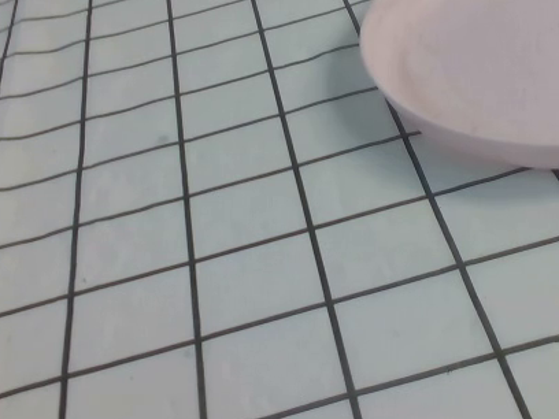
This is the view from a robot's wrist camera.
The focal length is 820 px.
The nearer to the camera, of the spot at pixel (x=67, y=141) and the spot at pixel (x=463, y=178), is the spot at pixel (x=463, y=178).
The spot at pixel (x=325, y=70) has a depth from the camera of 383 millimetres.
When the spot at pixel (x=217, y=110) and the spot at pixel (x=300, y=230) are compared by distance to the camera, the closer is the spot at pixel (x=300, y=230).
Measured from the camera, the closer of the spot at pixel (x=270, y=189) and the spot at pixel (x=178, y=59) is the spot at pixel (x=270, y=189).
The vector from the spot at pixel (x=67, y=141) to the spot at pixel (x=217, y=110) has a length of 72 millimetres.
